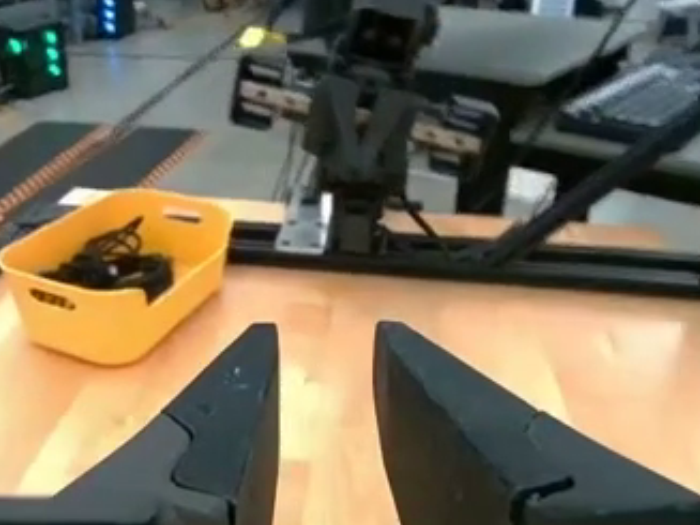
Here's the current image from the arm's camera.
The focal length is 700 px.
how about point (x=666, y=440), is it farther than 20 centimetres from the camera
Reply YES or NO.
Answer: YES.
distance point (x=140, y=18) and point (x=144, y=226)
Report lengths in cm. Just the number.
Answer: 596.7
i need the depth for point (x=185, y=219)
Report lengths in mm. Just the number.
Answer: 681
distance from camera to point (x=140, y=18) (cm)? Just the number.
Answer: 598.8
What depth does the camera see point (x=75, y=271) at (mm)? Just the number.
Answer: 586
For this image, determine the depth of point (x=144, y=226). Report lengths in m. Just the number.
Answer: 0.690
